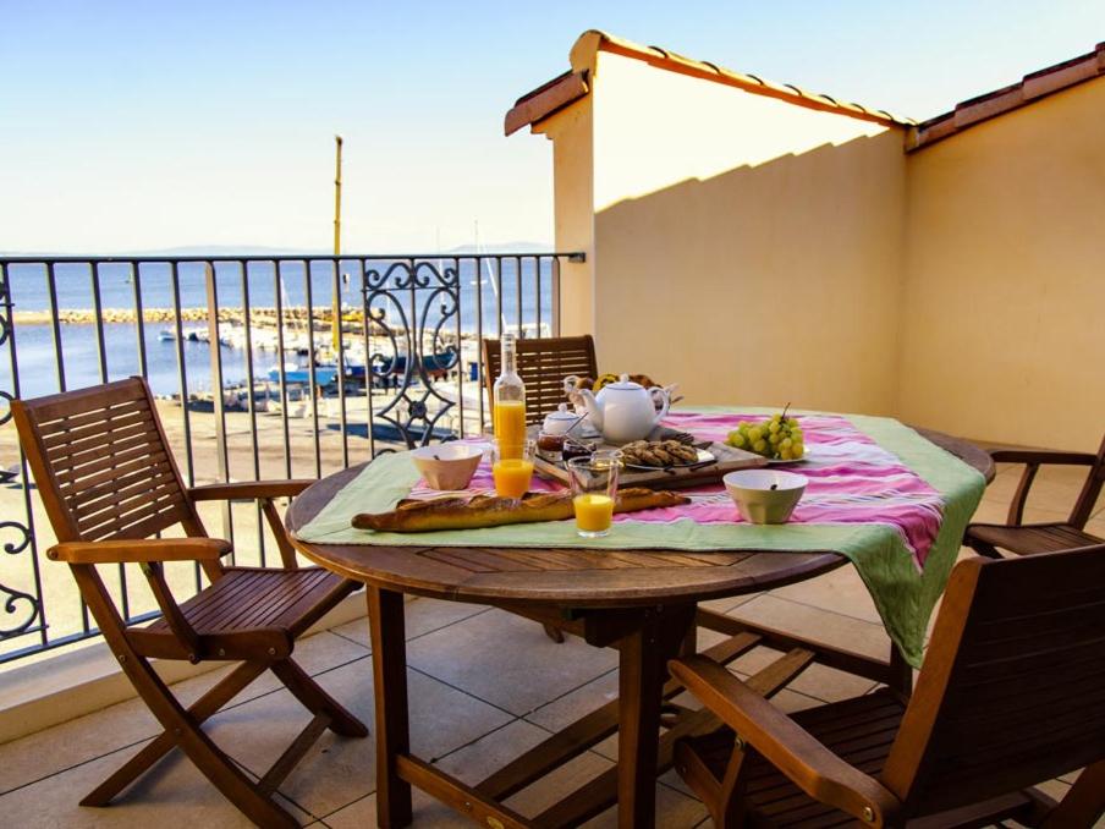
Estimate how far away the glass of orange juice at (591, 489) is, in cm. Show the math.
Edge pixels: (592, 453), (602, 536)
Physical span ≈ 15.1 cm
Span in pixels = sqrt((602 - 592)^2 + (536 - 453)^2) = 84 px
Focal length ≈ 860 px
Distance from the camera = focal length * physical span / span in pixels = 860 * 15.1 / 84 = 154.6 cm
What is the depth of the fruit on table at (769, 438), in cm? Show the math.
Edge pixels: (725, 444), (800, 423)
Physical span ≈ 18.1 cm
Span in pixels = sqrt((800 - 725)^2 + (444 - 423)^2) = 78 px
Distance from the camera = focal length * physical span / span in pixels = 860 * 18.1 / 78 = 199.6 cm
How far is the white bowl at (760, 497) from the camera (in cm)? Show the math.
Edge pixels: (723, 483), (807, 483)
Physical span ≈ 15.3 cm
Span in pixels = 807 - 723 = 84 px
Distance from the camera = focal length * physical span / span in pixels = 860 * 15.3 / 84 = 156.6 cm
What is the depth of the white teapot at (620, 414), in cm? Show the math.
Edge pixels: (581, 396), (669, 396)
Physical span ≈ 21.2 cm
Span in pixels = 669 - 581 = 88 px
Distance from the camera = focal length * physical span / span in pixels = 860 * 21.2 / 88 = 207.2 cm
